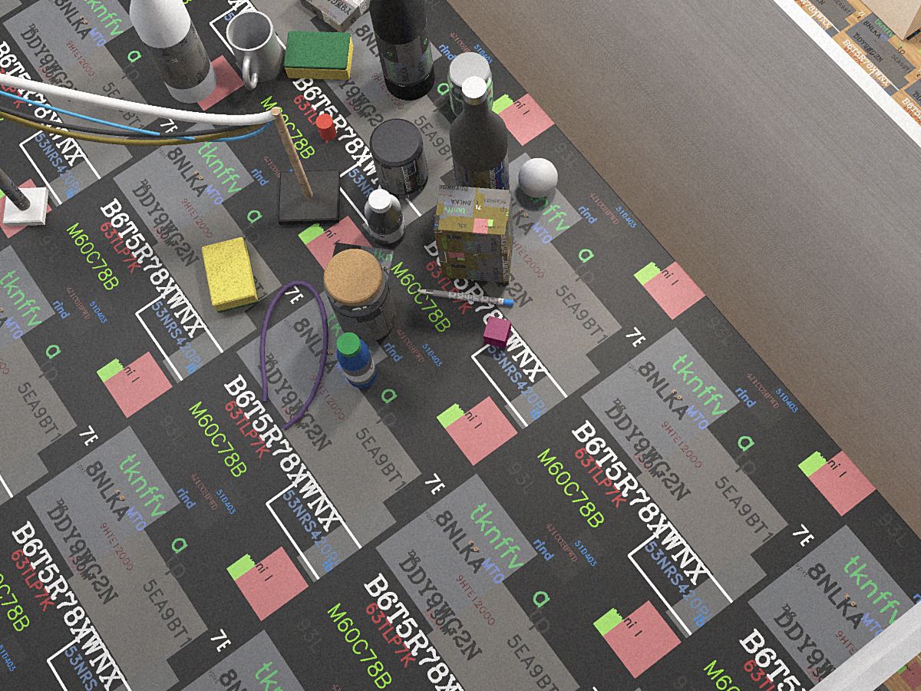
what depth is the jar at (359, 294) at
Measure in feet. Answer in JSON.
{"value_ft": 5.1}

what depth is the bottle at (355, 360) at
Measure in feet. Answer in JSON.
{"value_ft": 5.2}

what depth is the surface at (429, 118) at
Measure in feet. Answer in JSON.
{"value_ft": 5.9}

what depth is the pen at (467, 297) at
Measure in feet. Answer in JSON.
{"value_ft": 5.6}

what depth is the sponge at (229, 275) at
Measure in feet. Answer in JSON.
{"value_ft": 5.6}

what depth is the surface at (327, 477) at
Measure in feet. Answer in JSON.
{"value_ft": 5.3}

